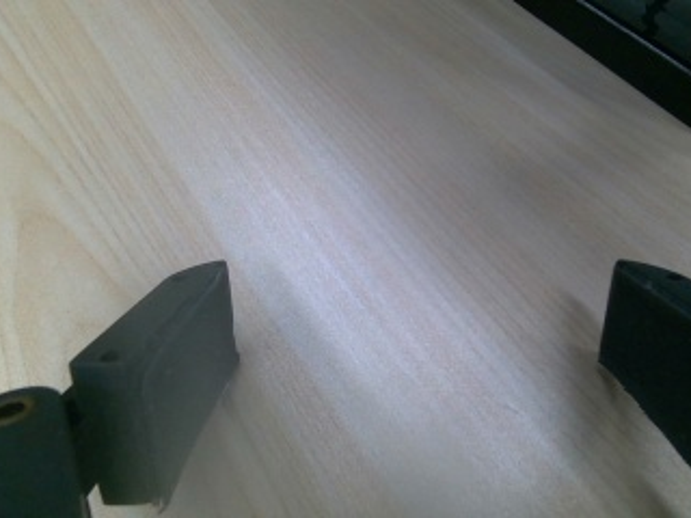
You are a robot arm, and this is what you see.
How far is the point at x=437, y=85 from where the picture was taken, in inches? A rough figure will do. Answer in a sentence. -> From the viewpoint of this photo, the point at x=437, y=85 is 6 in away.
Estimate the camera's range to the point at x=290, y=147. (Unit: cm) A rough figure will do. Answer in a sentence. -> In camera coordinates, the point at x=290, y=147 has a depth of 13 cm.
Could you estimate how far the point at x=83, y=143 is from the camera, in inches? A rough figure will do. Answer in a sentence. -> The point at x=83, y=143 sits 5 in from the camera.
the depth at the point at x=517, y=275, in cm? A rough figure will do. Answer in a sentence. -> Relative to the camera, the point at x=517, y=275 sits at a depth of 11 cm.
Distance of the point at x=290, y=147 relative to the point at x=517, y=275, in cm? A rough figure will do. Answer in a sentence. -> The Euclidean distance from the point at x=517, y=275 to the point at x=290, y=147 measures 7 cm.
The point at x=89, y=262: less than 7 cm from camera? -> no
